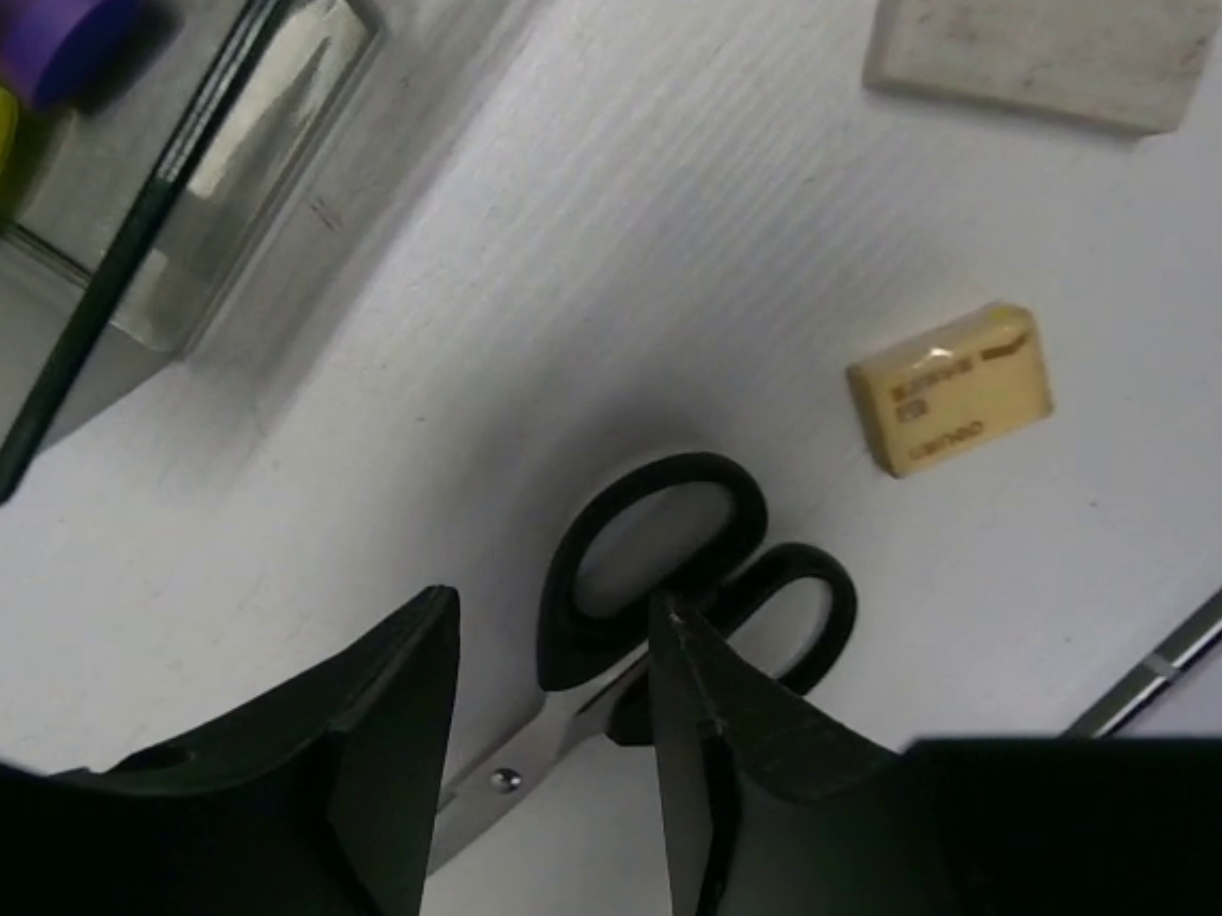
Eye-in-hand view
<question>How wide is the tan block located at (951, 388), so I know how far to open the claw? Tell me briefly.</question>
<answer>The tan block located at (951, 388): about 2.3 centimetres.</answer>
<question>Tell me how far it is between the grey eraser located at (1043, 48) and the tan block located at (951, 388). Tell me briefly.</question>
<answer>Estimated: 5.6 centimetres.</answer>
